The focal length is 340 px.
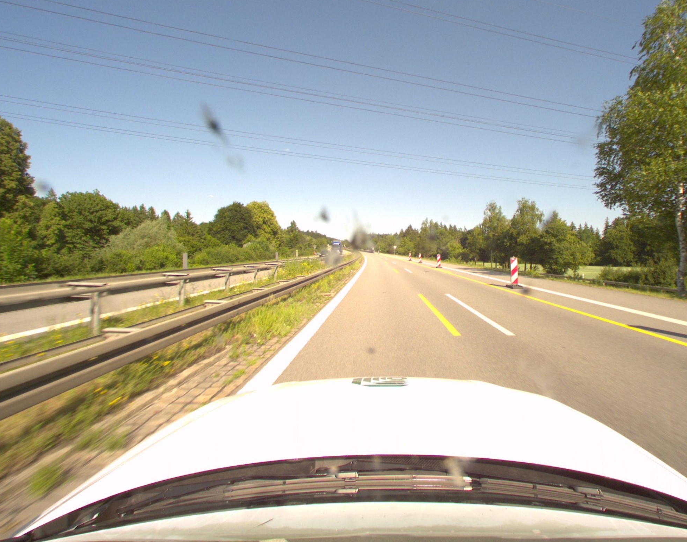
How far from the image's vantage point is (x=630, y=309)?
768 cm

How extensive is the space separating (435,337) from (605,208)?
15.3 metres

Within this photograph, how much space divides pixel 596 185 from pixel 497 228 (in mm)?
65281

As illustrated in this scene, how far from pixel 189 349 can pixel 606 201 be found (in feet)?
60.3

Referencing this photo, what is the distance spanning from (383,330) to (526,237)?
6606cm

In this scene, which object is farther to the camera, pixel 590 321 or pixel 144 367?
pixel 590 321

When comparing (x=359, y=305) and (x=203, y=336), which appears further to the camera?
(x=359, y=305)

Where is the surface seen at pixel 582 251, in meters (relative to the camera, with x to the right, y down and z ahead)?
(38.54, -2.97, 50.67)

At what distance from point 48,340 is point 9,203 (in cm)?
7887

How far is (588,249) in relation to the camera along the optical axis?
166ft

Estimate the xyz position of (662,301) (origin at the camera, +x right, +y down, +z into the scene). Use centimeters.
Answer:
(893, 86, 868)

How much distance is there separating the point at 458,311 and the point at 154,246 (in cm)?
2870

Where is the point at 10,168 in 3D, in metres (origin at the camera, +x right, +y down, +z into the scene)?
(-55.74, -17.36, 61.77)

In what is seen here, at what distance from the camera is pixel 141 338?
3674 mm

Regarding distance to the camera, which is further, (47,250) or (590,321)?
(47,250)

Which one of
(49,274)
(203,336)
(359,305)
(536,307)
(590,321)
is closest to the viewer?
(203,336)

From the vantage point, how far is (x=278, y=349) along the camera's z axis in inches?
223

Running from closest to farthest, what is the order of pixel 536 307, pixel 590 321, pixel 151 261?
pixel 590 321, pixel 536 307, pixel 151 261

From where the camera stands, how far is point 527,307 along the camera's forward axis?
8.48m

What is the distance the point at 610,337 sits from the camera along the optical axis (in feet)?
17.7

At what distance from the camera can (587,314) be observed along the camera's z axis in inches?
289

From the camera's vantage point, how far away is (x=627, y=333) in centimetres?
560

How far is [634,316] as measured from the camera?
6.90 metres
